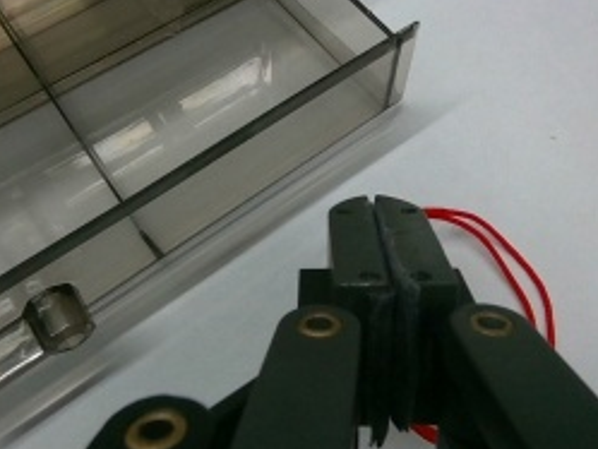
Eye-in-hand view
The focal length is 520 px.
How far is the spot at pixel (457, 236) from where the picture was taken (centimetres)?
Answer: About 13.1 cm.
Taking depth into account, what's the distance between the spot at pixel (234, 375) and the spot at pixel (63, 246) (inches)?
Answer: About 1.8 in.
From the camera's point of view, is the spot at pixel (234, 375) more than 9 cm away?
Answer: Yes.
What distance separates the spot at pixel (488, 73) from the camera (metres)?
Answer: About 0.152 m.
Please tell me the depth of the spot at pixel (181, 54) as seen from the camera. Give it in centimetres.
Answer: About 16.1 cm.
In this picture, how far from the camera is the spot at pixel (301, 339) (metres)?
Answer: About 0.068 m.
